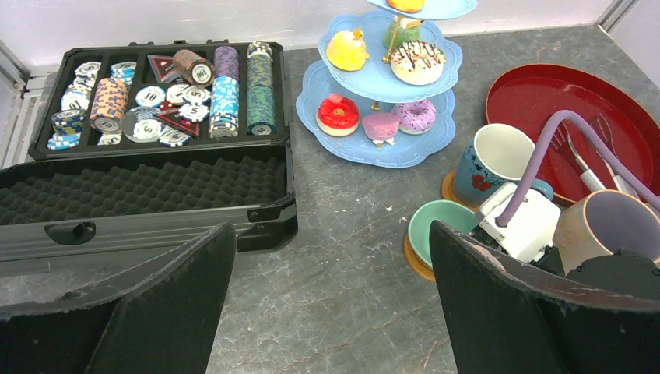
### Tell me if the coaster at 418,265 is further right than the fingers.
yes

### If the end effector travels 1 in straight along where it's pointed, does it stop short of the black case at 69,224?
yes

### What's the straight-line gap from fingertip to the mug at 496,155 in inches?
Distance is 14.1 in.

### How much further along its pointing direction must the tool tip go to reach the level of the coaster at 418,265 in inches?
Looks like 4.7 in.

